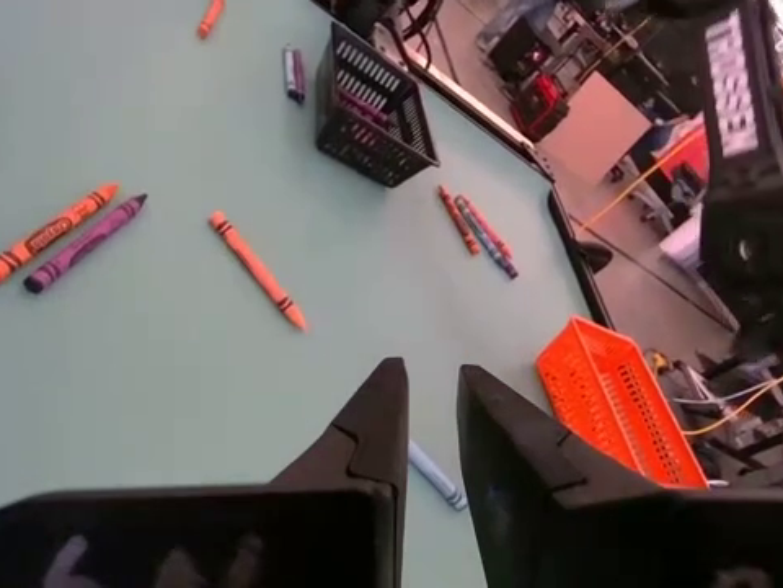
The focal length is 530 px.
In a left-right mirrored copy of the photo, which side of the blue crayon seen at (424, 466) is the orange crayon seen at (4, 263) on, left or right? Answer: right
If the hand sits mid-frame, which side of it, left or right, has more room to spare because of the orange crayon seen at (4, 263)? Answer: right
